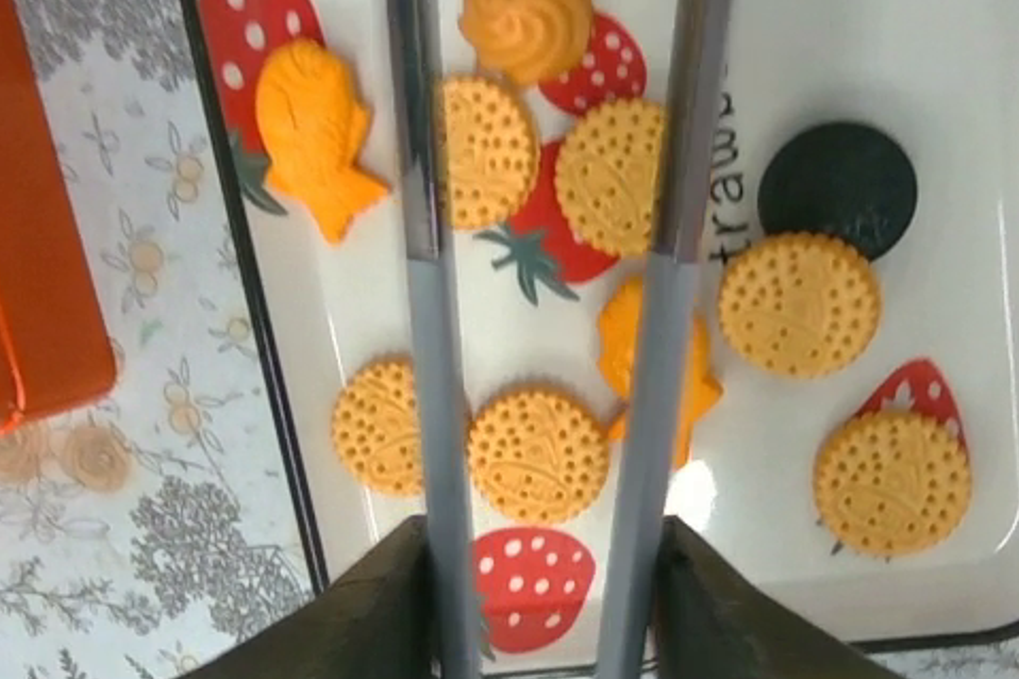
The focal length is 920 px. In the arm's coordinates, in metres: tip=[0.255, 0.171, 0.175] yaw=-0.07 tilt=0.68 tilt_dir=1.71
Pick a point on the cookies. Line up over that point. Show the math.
Cookies: at (541, 452)
Where the gripper would land: (629, 374)
Offset right in the picture ≈ -0.029 m
Offset up in the picture ≈ -0.028 m
Picture right, in the arm's axes = (cos(yaw), sin(yaw)) = (cos(-0.07), sin(-0.07)) = (0.998, -0.070)
Picture up, in the arm's axes = (-sin(yaw), cos(yaw)) = (0.070, 0.998)
Move = offset right * picture right + offset up * picture up = -0.029 * (0.998, -0.070) + (-0.028) * (0.070, 0.998) = (-0.031, -0.026) m
Target = tip + move = (0.255, 0.171) + (-0.031, -0.026) = (0.224, 0.145) m
Length of the move = sqrt((-0.031)^2 + (-0.026)^2) = 0.040 m
Lined up before the move (within 0.02 m)? 0.040 >= 0.02, so no
